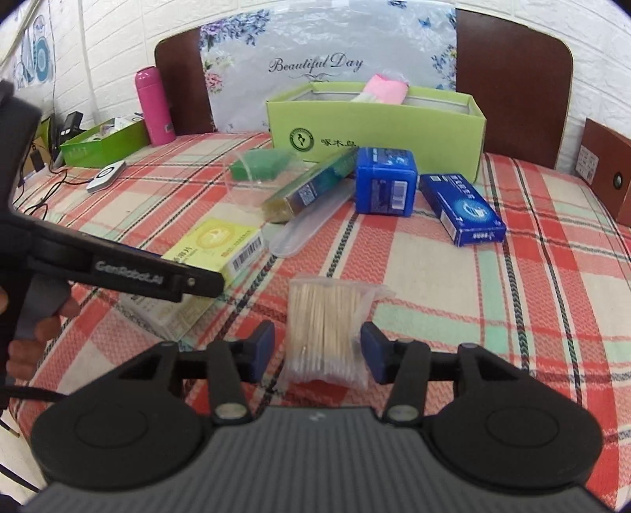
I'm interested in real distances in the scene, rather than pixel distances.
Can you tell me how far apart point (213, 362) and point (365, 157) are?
241 millimetres

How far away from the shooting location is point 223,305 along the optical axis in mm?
207

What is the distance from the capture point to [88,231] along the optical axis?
30.9cm

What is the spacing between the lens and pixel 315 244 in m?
0.254

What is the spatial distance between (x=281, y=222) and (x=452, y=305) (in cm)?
17.2

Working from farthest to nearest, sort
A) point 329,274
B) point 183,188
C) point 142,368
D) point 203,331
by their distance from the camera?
point 183,188
point 329,274
point 203,331
point 142,368

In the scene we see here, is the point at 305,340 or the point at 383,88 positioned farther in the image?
the point at 383,88

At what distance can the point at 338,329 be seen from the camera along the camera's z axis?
14.4 cm

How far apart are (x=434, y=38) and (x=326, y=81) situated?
7.85 inches

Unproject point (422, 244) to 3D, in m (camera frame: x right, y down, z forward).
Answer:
(0.093, -0.011, 0.249)

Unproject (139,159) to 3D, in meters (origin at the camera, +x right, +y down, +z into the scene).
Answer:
(-0.361, -0.196, 0.492)

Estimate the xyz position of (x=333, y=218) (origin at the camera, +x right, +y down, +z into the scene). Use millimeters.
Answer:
(16, -37, 283)

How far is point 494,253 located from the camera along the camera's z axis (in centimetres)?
23.2

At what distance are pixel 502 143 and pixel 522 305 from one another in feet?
1.129

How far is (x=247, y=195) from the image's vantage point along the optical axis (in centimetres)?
33.1

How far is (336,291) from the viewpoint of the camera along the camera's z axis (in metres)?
0.156

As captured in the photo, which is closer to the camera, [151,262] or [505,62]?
[151,262]

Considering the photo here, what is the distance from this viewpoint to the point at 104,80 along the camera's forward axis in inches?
23.27

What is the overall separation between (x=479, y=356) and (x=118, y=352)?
0.734ft

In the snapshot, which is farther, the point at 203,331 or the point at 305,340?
the point at 203,331

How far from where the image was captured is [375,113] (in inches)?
12.03

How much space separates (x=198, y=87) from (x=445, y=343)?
2.112 ft

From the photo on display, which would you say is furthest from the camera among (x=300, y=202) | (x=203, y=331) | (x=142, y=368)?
(x=300, y=202)
